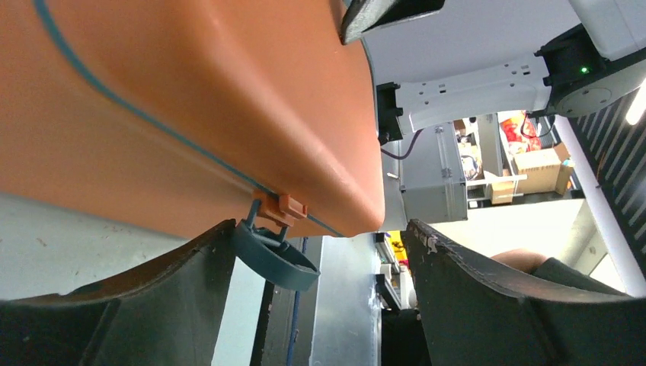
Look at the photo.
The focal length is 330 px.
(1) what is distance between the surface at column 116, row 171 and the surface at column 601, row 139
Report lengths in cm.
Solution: 432.8 centimeters
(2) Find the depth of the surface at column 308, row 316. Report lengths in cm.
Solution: 44.3 centimeters
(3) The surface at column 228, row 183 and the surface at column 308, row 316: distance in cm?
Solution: 35.5 centimeters
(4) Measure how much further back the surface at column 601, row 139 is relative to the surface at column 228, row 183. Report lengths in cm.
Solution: 317.3 centimeters
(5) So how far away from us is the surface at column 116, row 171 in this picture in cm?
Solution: 13.0 centimeters
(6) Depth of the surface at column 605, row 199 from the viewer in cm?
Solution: 341.5 centimeters
